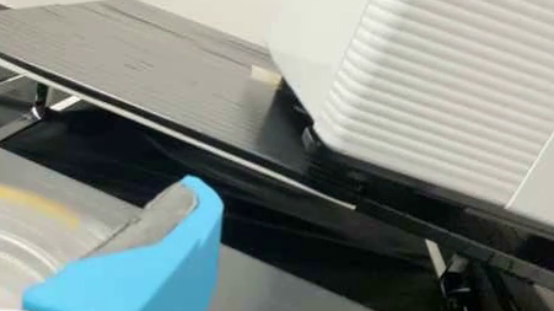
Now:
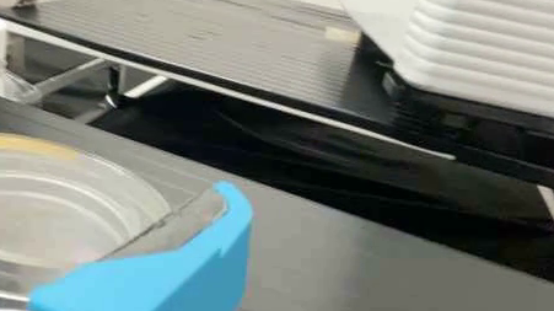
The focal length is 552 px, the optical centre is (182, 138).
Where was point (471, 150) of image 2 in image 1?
[370, 203]
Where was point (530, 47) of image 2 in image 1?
[428, 125]
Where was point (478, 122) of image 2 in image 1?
[378, 179]
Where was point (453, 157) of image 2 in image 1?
[354, 207]
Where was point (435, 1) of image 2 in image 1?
[354, 74]
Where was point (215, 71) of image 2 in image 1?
[152, 108]
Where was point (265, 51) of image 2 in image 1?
[196, 87]
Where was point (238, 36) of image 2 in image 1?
[172, 69]
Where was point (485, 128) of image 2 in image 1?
[384, 183]
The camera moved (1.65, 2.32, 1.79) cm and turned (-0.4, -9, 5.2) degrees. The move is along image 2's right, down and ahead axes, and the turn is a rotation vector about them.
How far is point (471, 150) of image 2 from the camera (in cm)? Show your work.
Same point in image 1: (370, 203)
Lens distortion: small
Without the rotation = (370, 203) rotated by (0.4, 9, -5.2) degrees = (478, 181)
Parallax in y = 181 − 150 = 31 px
Pixels from centre = 181 − 138 = 43 px
Depth = (focal length × move down − pixels from centre × move ahead) / parallax = (552 × 2.32 − 43 × 1.79) / 31 = (1280.64 − 76.97) / 31 = 1203.67 / 31 = 38.8 cm
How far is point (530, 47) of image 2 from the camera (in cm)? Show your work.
Same point in image 1: (428, 125)
Lens distortion: small
Without the rotation = (428, 125) rotated by (0.4, 9, -5.2) degrees = (538, 91)
Parallax in y = 91 − 47 = 44 px
Pixels from centre = 91 − 138 = -47 px
Depth = (focal length × move down − pixels from centre × move ahead) / parallax = (552 × 2.32 − (-47) × 1.79) / 44 = (1280.64 − (-84.13)) / 44 = 1364.77 / 44 = 31.0 cm
